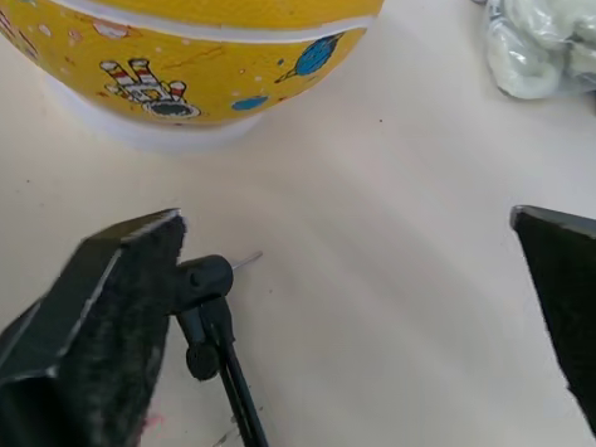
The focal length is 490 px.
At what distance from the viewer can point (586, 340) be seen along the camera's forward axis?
7.7 centimetres

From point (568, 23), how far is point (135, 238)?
1.056 feet

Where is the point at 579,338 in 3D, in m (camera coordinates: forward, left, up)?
(0.079, -0.045, -0.018)

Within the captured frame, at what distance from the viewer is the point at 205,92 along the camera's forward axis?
0.155 meters

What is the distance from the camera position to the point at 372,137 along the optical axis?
0.832ft

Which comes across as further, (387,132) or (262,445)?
(387,132)

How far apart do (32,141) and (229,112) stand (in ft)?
0.273

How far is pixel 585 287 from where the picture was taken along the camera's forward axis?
0.077 m

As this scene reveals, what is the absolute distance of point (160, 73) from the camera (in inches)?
5.61

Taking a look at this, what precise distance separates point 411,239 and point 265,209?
0.067m

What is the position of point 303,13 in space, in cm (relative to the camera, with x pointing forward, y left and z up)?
(13.4, -0.2, 5.9)

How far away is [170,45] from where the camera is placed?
0.130 meters

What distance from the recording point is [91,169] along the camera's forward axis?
0.198 metres

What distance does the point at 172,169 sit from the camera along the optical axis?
20.8 cm

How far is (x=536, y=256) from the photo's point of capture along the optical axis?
0.094 meters

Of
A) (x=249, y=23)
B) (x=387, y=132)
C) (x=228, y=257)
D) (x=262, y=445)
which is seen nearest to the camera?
(x=249, y=23)

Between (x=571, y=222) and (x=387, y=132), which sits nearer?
(x=571, y=222)

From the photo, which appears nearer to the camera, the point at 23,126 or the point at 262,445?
the point at 262,445

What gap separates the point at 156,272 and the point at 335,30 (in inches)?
3.91

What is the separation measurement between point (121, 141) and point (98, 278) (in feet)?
0.502

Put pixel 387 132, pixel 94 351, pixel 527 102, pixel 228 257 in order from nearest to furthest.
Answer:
pixel 94 351, pixel 228 257, pixel 387 132, pixel 527 102

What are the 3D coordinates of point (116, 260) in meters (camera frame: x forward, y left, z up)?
(0.070, 0.026, -0.005)

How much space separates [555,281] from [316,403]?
109 millimetres
